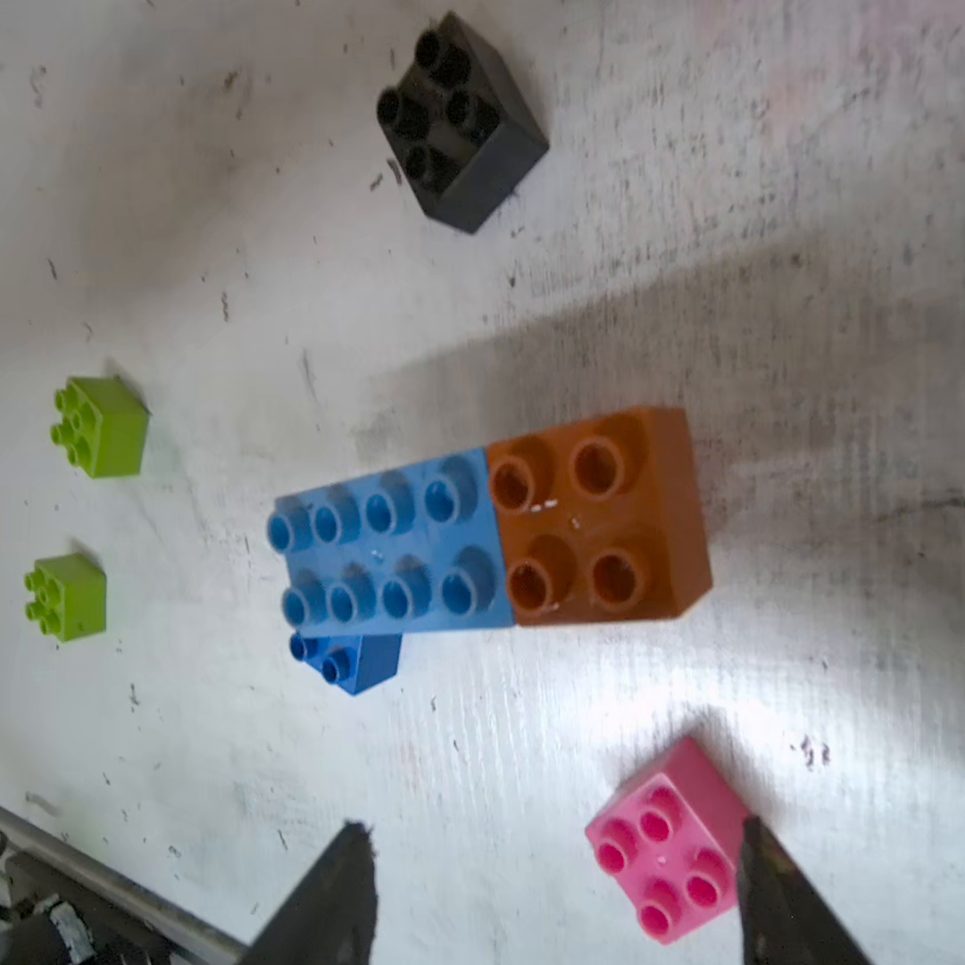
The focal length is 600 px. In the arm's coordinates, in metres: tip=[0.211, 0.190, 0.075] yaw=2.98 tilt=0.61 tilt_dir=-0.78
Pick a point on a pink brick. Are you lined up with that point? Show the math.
Pink brick: at (669, 827)
Going straight down, the gripper lands at: (697, 701)
Offset right in the image ~ 0.001 m
Offset up in the image ~ -0.020 m
Image right, in the arm's axes = (cos(yaw), sin(yaw)) = (cos(2.98), sin(2.98)) = (-0.987, 0.161)
Image up, in the arm's axes = (-sin(yaw), cos(yaw)) = (-0.161, -0.987)
Move = offset right * image right + offset up * image up = 0.001 * (-0.987, 0.161) + (-0.020) * (-0.161, -0.987) = (0.002, 0.020) m
Target = tip + move = (0.211, 0.190) + (0.002, 0.020) = (0.213, 0.210) m
Length of the move = sqrt(0.002**2 + 0.020**2) = 0.02010 m
Lined up (within 0.02 m)? 0.02010 >= 0.02, so no
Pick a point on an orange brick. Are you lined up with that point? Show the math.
Orange brick: at (592, 485)
Going straight down, the gripper lands at: (697, 701)
Offset right in the image ~ 0.001 m
Offset up in the image ~ 0.056 m
Image right, in the arm's axes = (cos(yaw), sin(yaw)) = (cos(2.98), sin(2.98)) = (-0.987, 0.161)
Image up, in the arm's axes = (-sin(yaw), cos(yaw)) = (-0.161, -0.987)
Move = offset right * image right + offset up * image up = 0.001 * (-0.987, 0.161) + 0.056 * (-0.161, -0.987) = (-0.010, -0.055) m
Target = tip + move = (0.211, 0.190) + (-0.010, -0.055) = (0.201, 0.135) m
Length of the move = sqrt((-0.010)**2 + (-0.055)**2) = 0.056 m
Lined up (within 0.02 m)? 0.056 >= 0.02, so no
